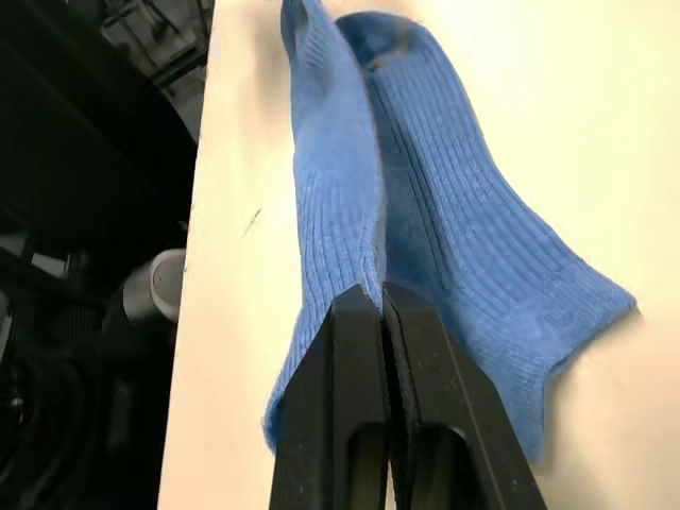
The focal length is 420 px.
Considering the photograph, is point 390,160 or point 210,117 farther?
point 210,117

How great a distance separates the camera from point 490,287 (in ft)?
0.449

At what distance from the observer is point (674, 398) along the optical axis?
11.1 centimetres

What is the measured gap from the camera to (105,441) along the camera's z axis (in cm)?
25.2

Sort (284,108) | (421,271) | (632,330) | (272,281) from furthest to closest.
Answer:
1. (284,108)
2. (272,281)
3. (421,271)
4. (632,330)

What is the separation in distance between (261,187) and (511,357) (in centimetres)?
14.4

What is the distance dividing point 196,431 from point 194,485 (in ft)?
0.063

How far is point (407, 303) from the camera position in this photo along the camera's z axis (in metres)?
0.080

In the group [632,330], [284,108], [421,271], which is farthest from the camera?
[284,108]

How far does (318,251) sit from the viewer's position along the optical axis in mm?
138

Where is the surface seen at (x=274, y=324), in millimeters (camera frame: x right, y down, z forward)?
(-27, 30, 174)

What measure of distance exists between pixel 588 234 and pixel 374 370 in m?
0.110

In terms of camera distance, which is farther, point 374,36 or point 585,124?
point 374,36

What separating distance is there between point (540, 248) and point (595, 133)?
55 millimetres

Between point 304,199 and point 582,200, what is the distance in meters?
0.100

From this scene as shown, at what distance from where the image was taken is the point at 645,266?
127mm

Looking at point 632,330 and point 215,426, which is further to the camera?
point 215,426

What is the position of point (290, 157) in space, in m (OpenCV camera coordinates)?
(-0.025, -0.049, 0.215)

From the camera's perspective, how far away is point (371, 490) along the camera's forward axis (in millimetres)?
60

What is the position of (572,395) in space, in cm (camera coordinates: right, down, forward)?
(6.8, 4.2, 11.9)

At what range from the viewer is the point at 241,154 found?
232 millimetres

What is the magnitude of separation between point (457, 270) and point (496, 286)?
14 mm

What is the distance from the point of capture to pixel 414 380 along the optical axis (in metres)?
0.062
